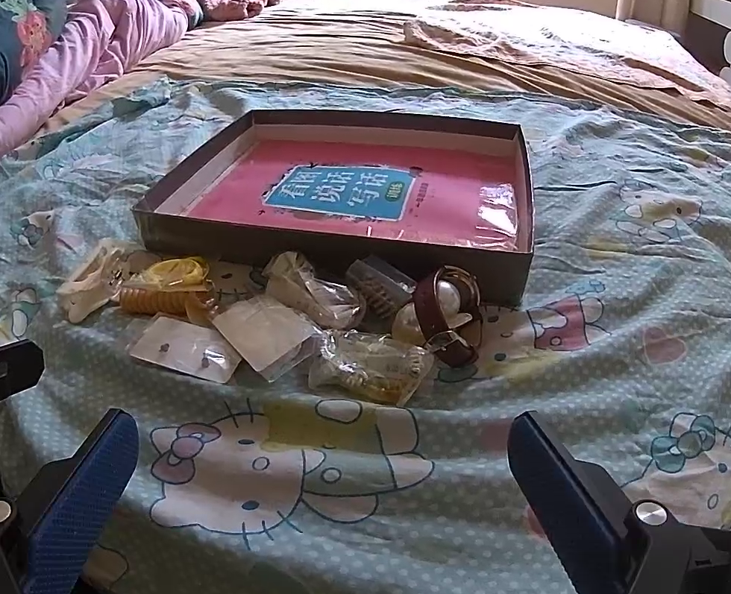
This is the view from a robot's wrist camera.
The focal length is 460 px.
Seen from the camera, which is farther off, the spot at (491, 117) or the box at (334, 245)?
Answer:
the spot at (491, 117)
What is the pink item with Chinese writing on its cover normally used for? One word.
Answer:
Learning
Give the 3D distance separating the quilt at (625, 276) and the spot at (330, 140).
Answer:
approximately 13.1 inches
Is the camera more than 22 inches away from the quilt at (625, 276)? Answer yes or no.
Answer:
no
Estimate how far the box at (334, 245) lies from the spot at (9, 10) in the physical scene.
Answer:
approximately 29.8 inches
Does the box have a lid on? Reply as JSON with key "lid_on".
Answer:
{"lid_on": false}
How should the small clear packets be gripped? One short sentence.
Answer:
Pinch them gently by an edge so the thin plastic doesn't tear or slip.
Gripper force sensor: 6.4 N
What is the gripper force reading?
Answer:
6.4 N
